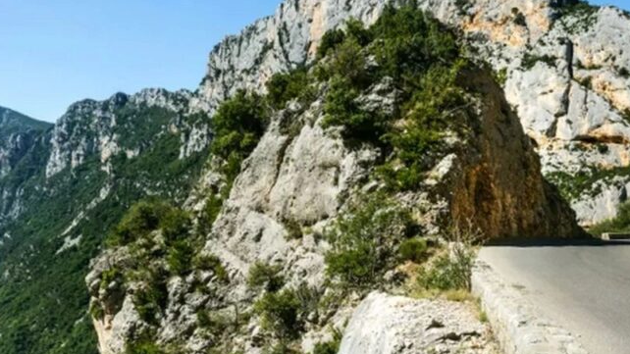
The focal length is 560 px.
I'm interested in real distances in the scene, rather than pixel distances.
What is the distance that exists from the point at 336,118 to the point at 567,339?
1860 cm

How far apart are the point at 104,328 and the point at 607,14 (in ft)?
248

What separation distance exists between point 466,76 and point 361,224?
42.8ft

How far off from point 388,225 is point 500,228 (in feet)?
34.0

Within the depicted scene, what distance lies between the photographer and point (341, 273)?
55.6 feet

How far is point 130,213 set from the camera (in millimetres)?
35054

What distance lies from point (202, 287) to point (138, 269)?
18.1ft

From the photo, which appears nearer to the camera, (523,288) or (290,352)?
(523,288)

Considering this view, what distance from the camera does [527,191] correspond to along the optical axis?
30.6 m

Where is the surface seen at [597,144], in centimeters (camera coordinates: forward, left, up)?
(7070, -3500, 391)

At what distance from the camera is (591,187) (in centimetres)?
6479

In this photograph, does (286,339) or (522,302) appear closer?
(522,302)

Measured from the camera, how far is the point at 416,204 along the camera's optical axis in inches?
777

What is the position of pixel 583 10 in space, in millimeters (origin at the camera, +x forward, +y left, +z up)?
(82319, -38091, 23534)

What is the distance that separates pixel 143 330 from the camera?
25821mm

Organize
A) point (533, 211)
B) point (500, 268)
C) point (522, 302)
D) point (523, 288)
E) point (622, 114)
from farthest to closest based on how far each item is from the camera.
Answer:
point (622, 114) > point (533, 211) > point (500, 268) > point (523, 288) > point (522, 302)

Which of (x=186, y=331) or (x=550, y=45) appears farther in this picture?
(x=550, y=45)

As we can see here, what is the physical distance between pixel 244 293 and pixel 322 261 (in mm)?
4443

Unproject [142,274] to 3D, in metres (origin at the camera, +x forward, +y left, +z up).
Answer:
(27.67, 8.64, -4.88)

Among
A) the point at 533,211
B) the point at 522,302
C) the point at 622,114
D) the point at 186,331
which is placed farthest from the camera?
the point at 622,114

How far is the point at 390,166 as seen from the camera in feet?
71.5

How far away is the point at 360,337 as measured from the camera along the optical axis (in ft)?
33.9

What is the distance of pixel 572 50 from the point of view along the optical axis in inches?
3038
